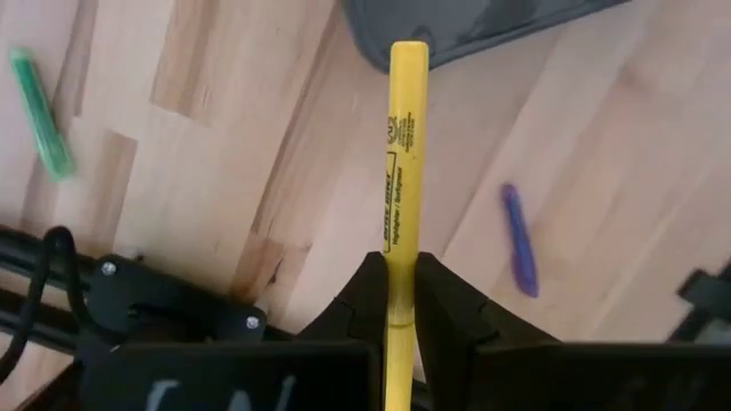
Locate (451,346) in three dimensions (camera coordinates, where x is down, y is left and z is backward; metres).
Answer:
(0.026, -0.015, -0.068)

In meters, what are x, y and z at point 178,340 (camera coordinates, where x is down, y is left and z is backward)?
(0.090, 0.130, -0.251)

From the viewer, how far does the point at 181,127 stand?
0.25m

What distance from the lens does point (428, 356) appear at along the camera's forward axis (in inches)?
3.30

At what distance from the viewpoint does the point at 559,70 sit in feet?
0.78

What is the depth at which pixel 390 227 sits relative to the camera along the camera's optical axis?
100mm

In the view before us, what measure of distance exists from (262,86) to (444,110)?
0.12m

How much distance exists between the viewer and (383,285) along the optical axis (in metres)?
0.08

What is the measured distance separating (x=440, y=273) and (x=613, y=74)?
0.23 metres

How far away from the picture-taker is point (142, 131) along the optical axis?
254 mm

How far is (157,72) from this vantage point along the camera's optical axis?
0.24 m

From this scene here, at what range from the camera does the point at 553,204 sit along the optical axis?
0.867 feet

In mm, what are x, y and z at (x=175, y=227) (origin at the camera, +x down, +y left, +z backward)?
(14, 144, -273)

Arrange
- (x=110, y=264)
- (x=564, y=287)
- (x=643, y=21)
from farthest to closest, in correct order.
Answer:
(x=564, y=287) > (x=110, y=264) > (x=643, y=21)

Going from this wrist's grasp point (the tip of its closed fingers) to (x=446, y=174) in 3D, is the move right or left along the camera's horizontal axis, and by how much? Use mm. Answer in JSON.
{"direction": "right", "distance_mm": 44}

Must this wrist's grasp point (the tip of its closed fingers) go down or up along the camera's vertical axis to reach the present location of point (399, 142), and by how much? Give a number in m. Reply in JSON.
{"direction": "up", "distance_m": 0.036}

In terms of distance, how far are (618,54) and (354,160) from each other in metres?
0.18

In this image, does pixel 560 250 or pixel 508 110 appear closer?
pixel 508 110

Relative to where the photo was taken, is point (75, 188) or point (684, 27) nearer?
point (684, 27)

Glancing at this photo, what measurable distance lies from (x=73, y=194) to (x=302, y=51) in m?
0.20

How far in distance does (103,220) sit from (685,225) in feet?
1.41

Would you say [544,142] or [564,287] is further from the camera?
[564,287]

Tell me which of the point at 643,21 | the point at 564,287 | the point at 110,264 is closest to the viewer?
the point at 643,21

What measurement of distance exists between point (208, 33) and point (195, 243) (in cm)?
14.7

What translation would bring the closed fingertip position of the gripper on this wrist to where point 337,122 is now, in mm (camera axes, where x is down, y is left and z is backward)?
(-77, 31, -140)

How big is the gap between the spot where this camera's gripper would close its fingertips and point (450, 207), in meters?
0.17

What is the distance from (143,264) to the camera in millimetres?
282
